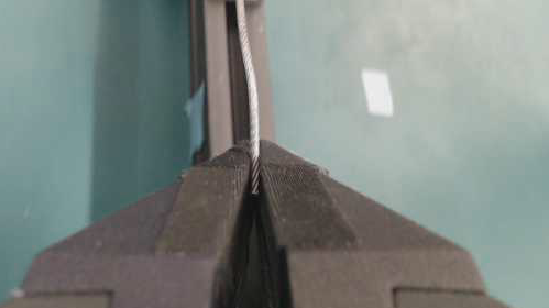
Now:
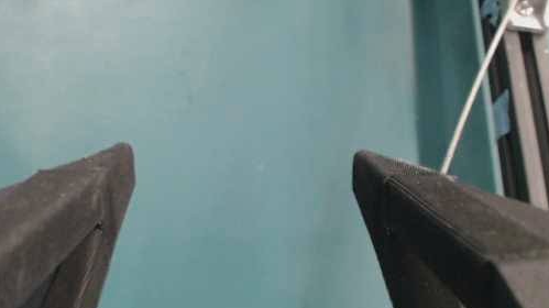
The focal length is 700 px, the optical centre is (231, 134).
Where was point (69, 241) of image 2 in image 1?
on the gripper
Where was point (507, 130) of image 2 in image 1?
[201, 141]
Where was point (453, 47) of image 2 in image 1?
[157, 13]
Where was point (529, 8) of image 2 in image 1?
out of view
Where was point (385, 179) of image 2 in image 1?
on the gripper
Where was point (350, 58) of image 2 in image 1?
[5, 30]
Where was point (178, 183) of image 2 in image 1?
out of view
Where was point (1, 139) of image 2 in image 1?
out of view
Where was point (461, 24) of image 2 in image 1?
out of view
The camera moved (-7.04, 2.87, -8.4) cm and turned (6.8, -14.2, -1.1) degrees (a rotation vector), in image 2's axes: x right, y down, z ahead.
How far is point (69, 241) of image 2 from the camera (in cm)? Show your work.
Match in image 1: it moves with the camera, so can't triangulate
Depth by eye ≈ 11.7 cm
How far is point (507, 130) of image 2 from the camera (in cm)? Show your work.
Match in image 1: (201, 141)
Lens distortion: small
Without the rotation = (201, 141) rotated by (-6.8, 14.2, 1.1) degrees = (376, 227)
Parallax in x = 376 - 507 = -131 px
Pixels from centre = 376 - 231 = 145 px
Depth = (focal length · move right - pixels from centre · move ahead) / parallax = (700 · (-7.04) - 145 · (-8.4)) / (-131) = (-4928 - (-1218)) / (-131) = -3710 / (-131) = 28.3 cm
